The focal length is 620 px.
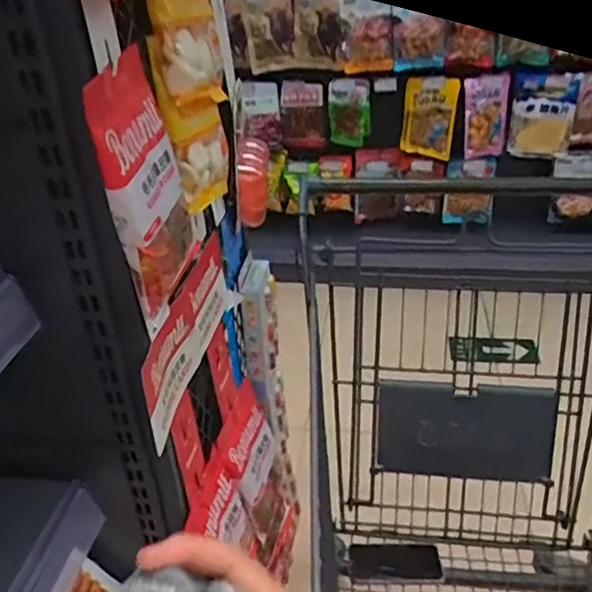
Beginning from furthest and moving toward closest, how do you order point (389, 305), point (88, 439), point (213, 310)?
point (389, 305) → point (213, 310) → point (88, 439)

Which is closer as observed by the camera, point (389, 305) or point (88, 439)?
point (88, 439)

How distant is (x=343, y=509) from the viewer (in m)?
1.022

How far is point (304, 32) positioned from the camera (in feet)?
6.722

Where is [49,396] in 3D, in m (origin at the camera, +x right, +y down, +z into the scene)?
(-0.221, 0.090, 0.555)

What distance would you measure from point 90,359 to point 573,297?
666 mm

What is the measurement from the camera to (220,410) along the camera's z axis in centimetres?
76.5

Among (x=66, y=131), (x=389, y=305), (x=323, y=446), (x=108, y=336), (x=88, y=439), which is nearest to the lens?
(x=66, y=131)

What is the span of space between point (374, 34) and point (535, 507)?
5.113 ft

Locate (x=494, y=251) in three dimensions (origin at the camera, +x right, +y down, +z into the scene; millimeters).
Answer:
(293, -66, 912)

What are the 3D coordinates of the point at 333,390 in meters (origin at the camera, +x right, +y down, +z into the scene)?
(0.060, 0.151, 0.987)

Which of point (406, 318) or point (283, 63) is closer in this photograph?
point (406, 318)

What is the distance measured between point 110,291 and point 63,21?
0.661 feet

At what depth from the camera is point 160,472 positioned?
612 mm

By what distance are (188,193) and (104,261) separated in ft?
0.441

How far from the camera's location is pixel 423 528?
39.91 inches

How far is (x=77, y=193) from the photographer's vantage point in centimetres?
45.2

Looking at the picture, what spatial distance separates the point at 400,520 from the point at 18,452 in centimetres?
64.7

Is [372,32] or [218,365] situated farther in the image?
[372,32]

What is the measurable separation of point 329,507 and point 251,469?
0.919ft

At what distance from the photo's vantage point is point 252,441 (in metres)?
0.818

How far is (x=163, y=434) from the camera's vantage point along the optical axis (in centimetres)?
57.4

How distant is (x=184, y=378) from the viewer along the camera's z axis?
638 millimetres
